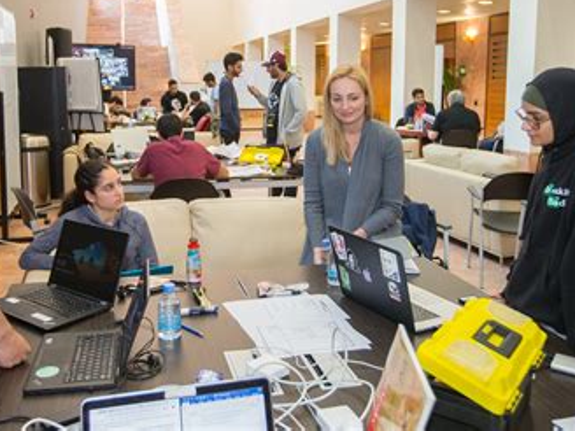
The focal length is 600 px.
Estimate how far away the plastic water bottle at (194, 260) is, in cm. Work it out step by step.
Edges: (193, 238), (194, 287)
Real span: about 17.3 cm
Apparent span = sqrt((194 - 193)^2 + (287 - 238)^2) = 49 px
Distance = focal length * real span / apparent span = 600 * 17.3 / 49 = 211.8 cm
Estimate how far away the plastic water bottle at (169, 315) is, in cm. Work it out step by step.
Edges: (169, 282), (169, 341)
Real span: about 16.7 cm
Apparent span = 341 - 282 = 59 px
Distance = focal length * real span / apparent span = 600 * 16.7 / 59 = 169.8 cm
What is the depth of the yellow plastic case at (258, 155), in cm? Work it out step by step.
Edges: (239, 154), (284, 158)
Real span: about 39.8 cm
Apparent span = sqrt((284 - 239)^2 + (158 - 154)^2) = 45 px
Distance = focal length * real span / apparent span = 600 * 39.8 / 45 = 530.7 cm
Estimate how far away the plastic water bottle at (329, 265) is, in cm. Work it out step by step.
Edges: (325, 237), (333, 286)
Real span: about 17.1 cm
Apparent span = sqrt((333 - 325)^2 + (286 - 237)^2) = 50 px
Distance = focal length * real span / apparent span = 600 * 17.1 / 50 = 205.2 cm
